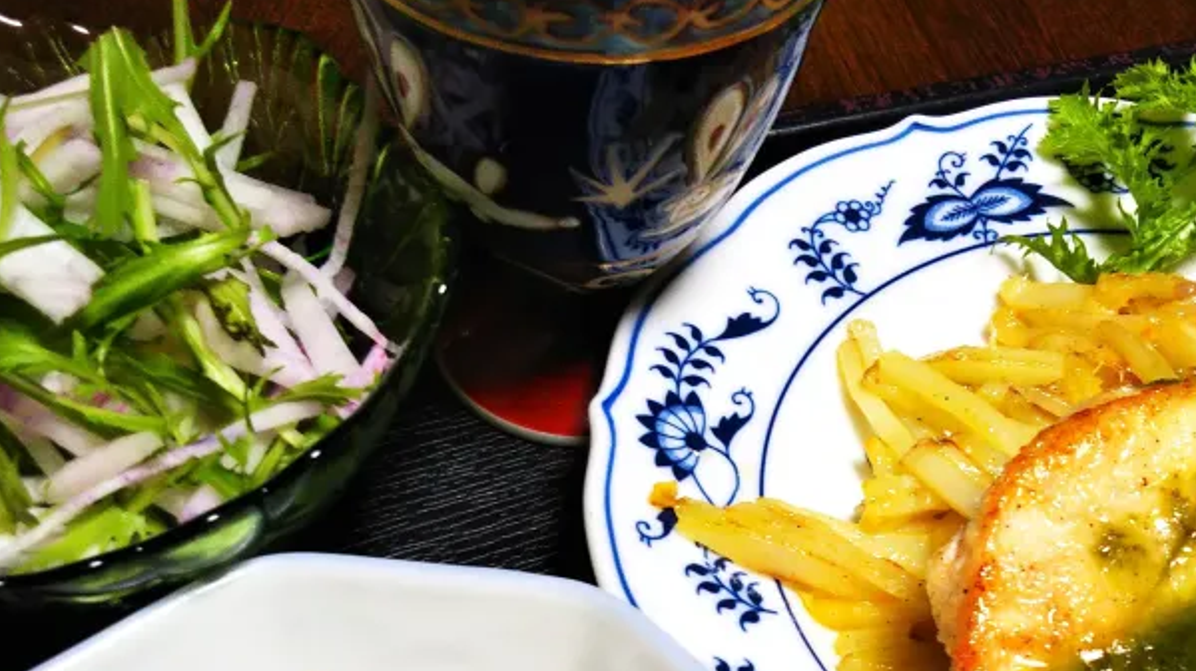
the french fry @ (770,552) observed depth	0.324 meters
